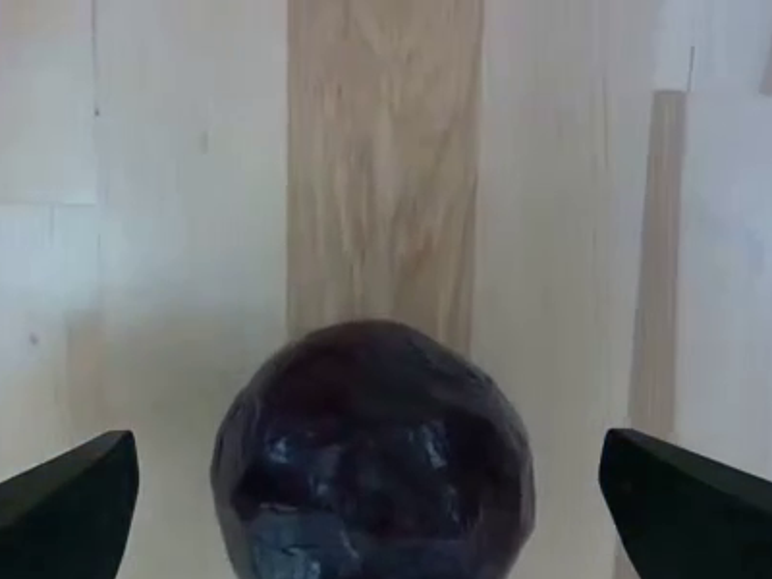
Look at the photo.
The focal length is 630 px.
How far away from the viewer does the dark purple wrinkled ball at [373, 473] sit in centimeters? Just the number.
10.4
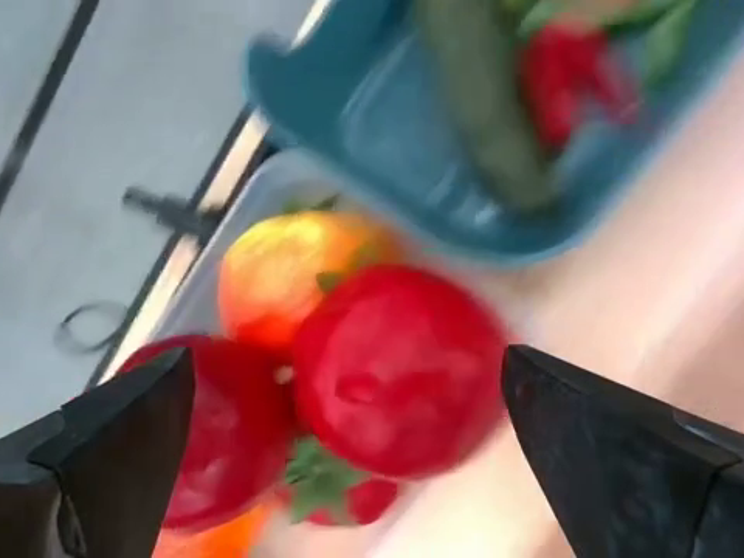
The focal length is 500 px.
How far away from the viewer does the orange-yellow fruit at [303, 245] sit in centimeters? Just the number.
18.5
